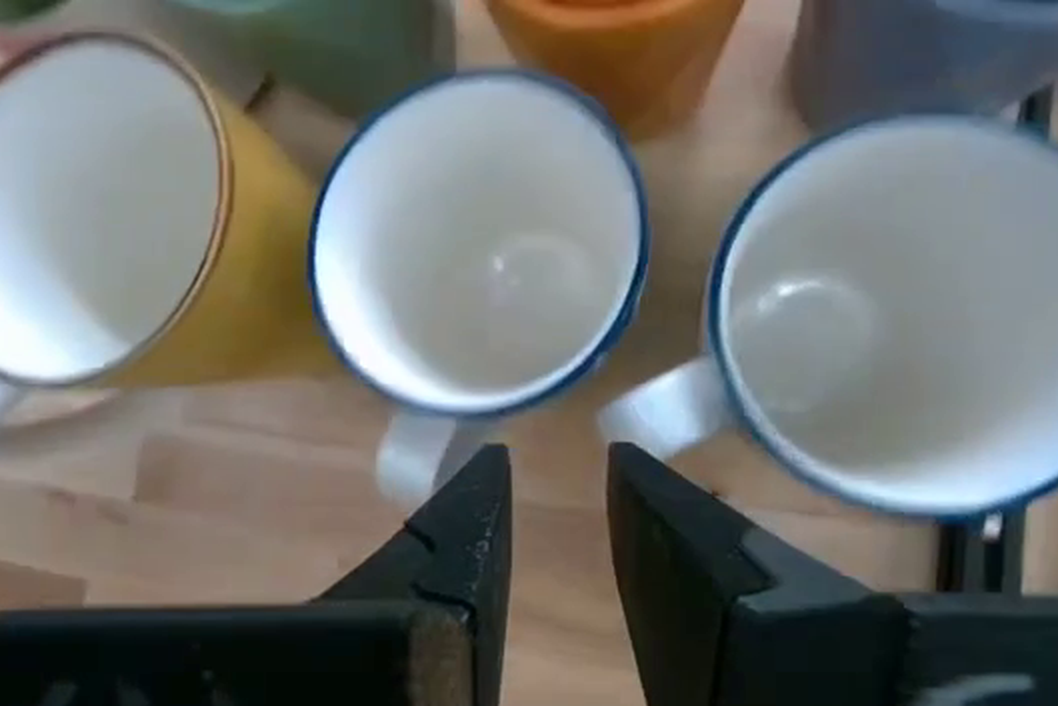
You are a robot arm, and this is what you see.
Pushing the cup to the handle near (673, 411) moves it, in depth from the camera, closer
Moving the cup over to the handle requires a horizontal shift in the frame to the right.
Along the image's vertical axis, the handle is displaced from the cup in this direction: down.
